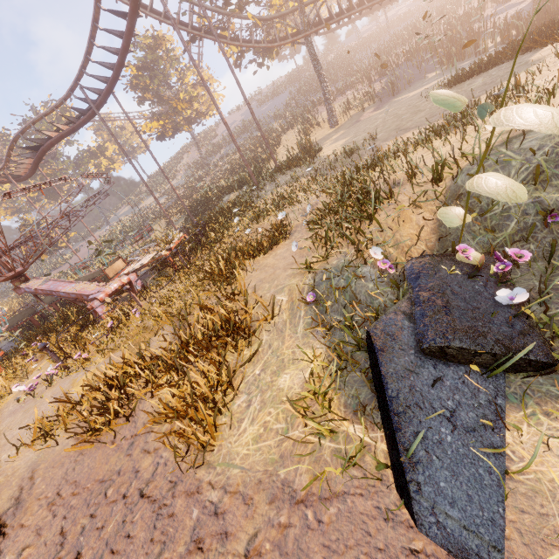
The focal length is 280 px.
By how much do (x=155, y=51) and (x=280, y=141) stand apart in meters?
18.6

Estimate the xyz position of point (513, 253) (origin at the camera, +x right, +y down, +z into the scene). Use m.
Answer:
(1.92, -0.21, 2.29)

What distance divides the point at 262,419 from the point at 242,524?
2.80 feet

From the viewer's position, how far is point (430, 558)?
1494mm

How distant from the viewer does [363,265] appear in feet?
11.7

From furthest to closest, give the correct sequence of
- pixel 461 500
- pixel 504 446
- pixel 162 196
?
pixel 162 196 → pixel 504 446 → pixel 461 500

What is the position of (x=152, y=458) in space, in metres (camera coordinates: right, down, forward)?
(-1.41, 1.99, 3.11)

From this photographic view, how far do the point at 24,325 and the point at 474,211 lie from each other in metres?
21.1

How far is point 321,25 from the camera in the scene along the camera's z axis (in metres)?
20.2

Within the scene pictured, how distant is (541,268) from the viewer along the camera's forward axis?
9.31 ft

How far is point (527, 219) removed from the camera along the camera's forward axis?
2.93 metres

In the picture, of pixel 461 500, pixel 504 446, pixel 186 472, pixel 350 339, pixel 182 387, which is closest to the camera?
pixel 461 500

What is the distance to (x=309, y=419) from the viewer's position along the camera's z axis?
2279mm

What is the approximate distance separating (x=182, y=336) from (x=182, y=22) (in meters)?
25.4

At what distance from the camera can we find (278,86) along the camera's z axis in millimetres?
59094

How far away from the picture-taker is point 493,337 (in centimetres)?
206

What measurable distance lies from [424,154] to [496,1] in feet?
102

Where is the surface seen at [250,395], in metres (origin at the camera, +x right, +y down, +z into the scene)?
(-0.34, 1.34, 3.22)

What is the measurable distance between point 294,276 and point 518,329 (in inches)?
114

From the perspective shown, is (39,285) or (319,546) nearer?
(319,546)

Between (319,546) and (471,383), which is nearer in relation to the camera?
(319,546)

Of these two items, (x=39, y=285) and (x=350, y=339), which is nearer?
(x=350, y=339)

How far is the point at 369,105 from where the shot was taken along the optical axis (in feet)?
71.8
